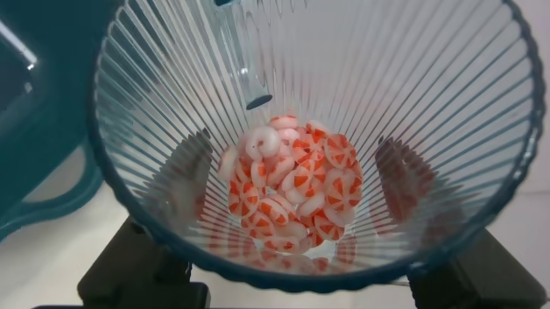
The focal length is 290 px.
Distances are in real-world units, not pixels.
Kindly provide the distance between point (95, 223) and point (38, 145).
0.072m
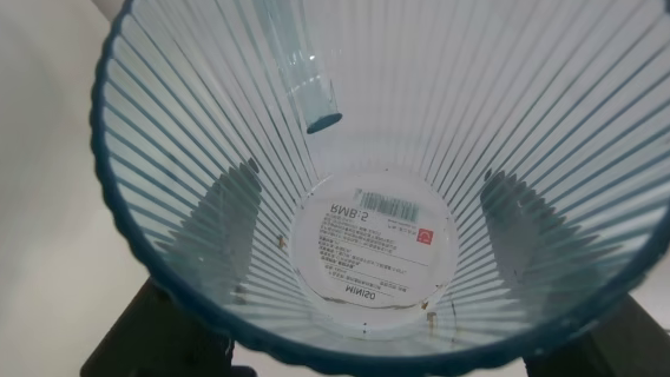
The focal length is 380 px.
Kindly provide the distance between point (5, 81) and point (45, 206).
0.080m
